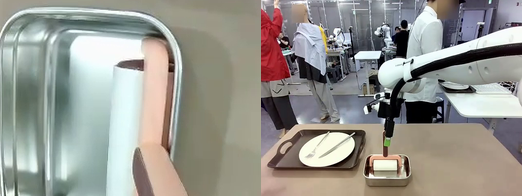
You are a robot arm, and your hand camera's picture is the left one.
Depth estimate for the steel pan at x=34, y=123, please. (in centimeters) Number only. 27.9
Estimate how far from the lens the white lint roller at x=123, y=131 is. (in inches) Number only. 8.6
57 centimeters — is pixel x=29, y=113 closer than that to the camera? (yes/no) yes
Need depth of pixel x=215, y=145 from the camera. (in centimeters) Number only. 24.8
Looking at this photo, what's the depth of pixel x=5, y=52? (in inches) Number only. 9.1
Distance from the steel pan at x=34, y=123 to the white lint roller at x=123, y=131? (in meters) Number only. 0.096
